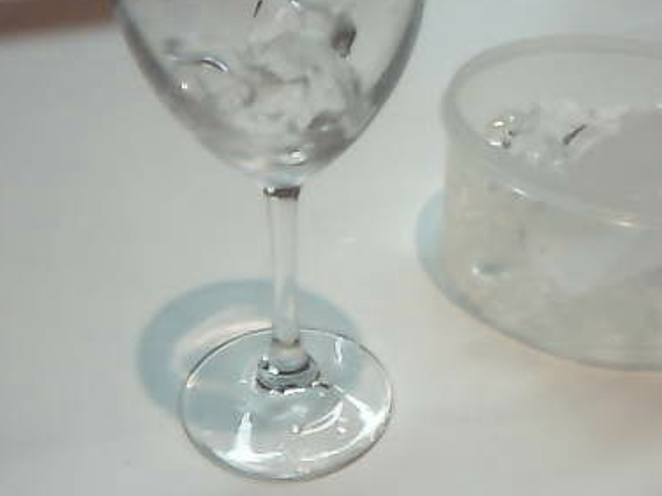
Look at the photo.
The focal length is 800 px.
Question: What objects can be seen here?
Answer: Stemmed glass, clear container, white surface

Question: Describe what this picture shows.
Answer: A stemmed glass and a clear round container, each with whitish, translucent contents, stand on a white surface.

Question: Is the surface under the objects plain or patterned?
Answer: Plain

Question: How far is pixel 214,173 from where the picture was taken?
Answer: approximately 41.2 cm

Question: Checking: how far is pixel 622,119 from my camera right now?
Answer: approximately 35.5 cm

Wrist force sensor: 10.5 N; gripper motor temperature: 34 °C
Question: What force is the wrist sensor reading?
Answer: 10.5 N

